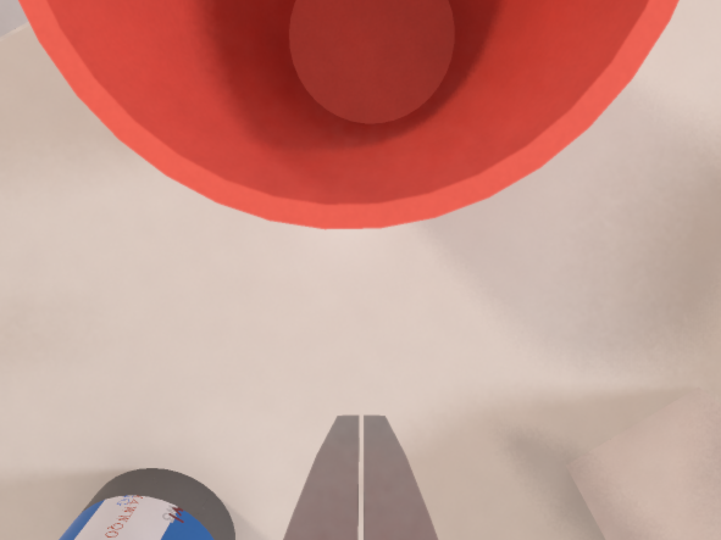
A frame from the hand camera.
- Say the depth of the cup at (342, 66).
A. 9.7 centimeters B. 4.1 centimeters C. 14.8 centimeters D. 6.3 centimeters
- C
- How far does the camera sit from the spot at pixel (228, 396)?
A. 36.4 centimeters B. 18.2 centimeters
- B
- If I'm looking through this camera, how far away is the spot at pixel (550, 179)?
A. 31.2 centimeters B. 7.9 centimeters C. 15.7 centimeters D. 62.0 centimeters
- C
